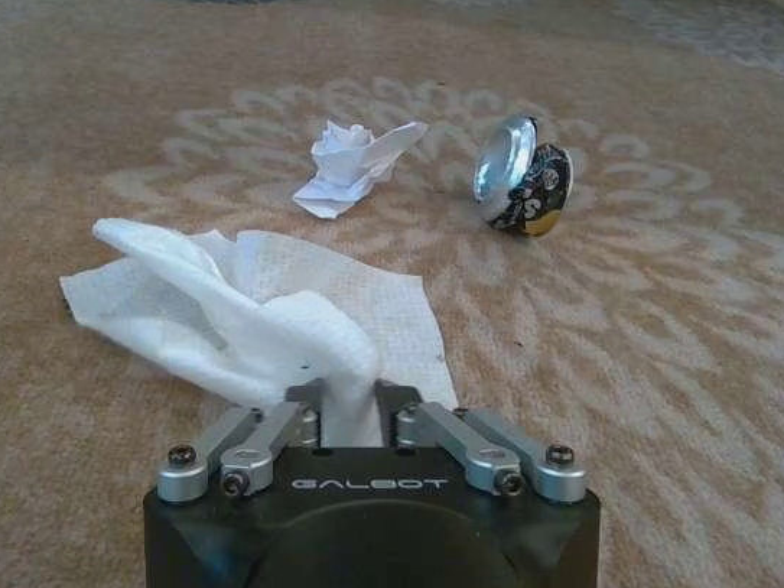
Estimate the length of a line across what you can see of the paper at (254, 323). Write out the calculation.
Real size ≈ 17.9 cm
Endpoints: (89, 271), (452, 386)
Size in the image = √((452 − 89)² + (386 − 271)²) = 381 px
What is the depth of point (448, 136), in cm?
44.8
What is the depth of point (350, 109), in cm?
47.1
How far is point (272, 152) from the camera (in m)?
0.401
